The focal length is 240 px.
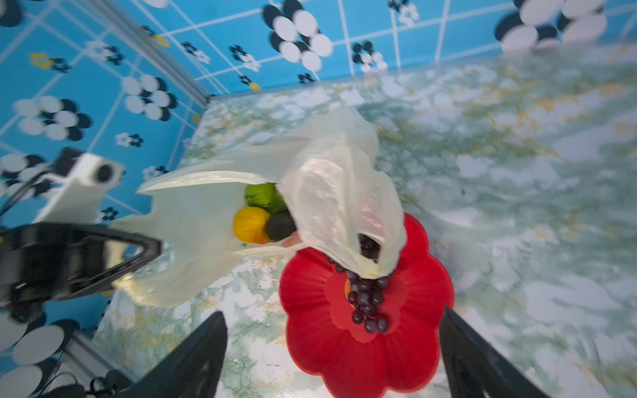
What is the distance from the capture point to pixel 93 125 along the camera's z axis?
643 millimetres

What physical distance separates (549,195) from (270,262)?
46.9 cm

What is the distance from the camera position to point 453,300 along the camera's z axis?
28.1cm

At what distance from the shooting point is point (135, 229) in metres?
0.285

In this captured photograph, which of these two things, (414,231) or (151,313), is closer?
(414,231)

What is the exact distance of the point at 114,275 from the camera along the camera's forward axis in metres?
0.247

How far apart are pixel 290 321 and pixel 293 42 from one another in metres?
0.587

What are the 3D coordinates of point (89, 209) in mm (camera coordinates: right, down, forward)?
(-257, 10, 279)

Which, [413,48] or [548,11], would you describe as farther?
[413,48]

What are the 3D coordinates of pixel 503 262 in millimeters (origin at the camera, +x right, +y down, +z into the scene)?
(256, 82, 313)

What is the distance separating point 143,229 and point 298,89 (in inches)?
19.79

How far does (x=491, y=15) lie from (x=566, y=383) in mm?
536

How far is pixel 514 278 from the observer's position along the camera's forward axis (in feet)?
0.991

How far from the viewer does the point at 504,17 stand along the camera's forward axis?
0.399 m

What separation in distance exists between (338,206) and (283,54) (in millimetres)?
570

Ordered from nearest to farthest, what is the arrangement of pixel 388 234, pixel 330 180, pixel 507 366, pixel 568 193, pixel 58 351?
pixel 507 366, pixel 330 180, pixel 388 234, pixel 568 193, pixel 58 351

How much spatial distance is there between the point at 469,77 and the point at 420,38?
0.429ft

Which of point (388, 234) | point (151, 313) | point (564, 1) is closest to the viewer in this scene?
point (388, 234)

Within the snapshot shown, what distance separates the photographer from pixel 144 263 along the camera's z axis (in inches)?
10.13

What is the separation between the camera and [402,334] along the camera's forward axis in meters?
0.327

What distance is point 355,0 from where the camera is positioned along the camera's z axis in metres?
0.454

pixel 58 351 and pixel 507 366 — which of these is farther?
pixel 58 351

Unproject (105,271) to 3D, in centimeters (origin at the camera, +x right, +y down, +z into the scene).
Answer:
(-20.9, 6.7, 24.6)
